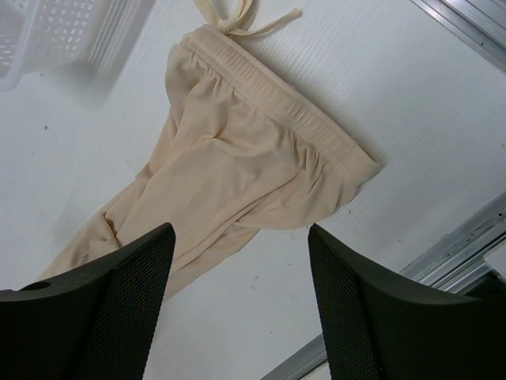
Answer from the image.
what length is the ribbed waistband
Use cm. 22.2 cm
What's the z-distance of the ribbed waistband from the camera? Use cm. 27.6 cm
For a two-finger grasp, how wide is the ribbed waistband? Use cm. 3.3 cm
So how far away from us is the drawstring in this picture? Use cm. 31.4 cm
